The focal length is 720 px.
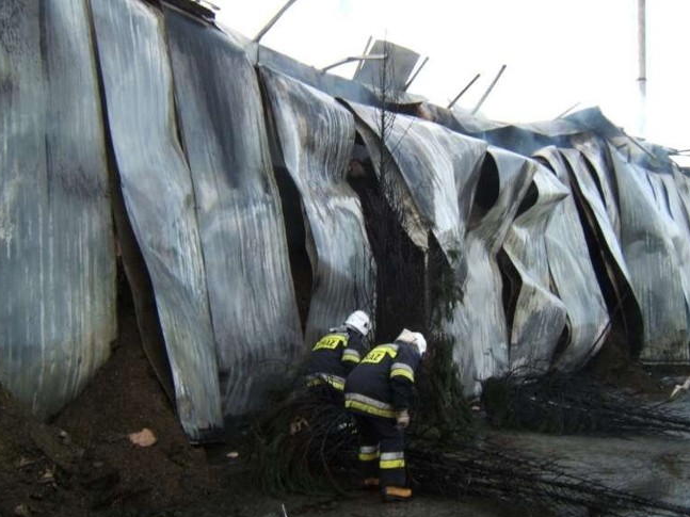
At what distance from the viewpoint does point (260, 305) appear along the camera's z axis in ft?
18.9

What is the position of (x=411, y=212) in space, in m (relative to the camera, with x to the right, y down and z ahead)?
(0.63, -0.44, 6.91)

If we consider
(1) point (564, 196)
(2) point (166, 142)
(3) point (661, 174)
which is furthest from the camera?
(3) point (661, 174)

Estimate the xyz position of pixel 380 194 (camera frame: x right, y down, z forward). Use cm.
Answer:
(34, -61, 686)

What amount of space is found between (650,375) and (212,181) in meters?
6.66

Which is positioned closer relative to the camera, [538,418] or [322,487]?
[322,487]

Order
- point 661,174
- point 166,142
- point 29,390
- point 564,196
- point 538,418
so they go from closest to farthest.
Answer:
point 29,390
point 166,142
point 538,418
point 564,196
point 661,174

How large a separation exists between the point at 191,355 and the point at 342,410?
1174mm

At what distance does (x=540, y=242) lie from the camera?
9064 millimetres

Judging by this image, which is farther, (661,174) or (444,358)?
(661,174)

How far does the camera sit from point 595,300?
31.3 feet

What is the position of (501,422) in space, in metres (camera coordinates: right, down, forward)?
(1.57, 1.64, 7.12)

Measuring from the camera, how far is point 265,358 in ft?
18.7

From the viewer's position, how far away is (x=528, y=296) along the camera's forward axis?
8352 mm

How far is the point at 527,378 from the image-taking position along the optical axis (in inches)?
302

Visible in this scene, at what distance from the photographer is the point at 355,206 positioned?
6746 mm

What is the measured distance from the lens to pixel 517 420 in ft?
23.4

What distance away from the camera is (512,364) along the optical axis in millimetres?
8142

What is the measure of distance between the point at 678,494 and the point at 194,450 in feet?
11.2

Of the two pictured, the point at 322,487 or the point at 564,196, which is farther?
the point at 564,196

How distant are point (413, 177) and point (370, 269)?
1111mm

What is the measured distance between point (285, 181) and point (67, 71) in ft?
6.73

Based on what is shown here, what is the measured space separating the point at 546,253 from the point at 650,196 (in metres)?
3.20
